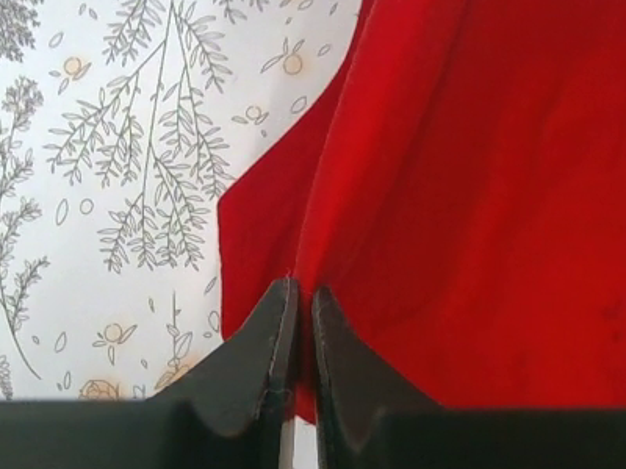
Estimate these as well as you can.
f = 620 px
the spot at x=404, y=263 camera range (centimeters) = 23.6
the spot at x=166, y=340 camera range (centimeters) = 25.8
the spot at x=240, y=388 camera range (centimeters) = 8.4
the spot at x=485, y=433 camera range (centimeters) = 3.2
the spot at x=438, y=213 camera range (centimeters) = 23.7
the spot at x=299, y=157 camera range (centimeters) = 25.6
